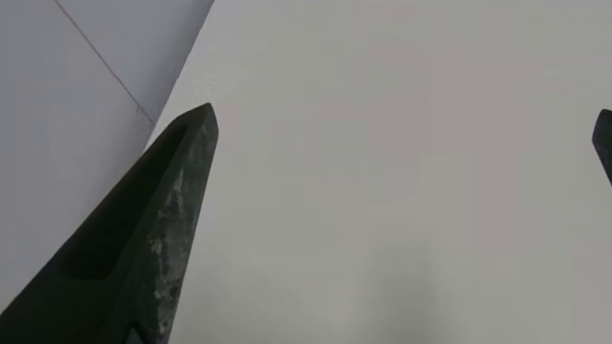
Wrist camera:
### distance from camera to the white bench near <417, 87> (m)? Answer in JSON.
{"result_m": 0.327}

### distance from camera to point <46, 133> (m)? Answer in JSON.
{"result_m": 0.321}

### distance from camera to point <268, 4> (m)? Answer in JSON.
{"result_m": 0.432}

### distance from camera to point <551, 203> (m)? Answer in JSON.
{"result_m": 0.254}

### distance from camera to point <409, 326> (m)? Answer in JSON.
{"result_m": 0.242}

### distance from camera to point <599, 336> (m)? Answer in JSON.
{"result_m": 0.212}

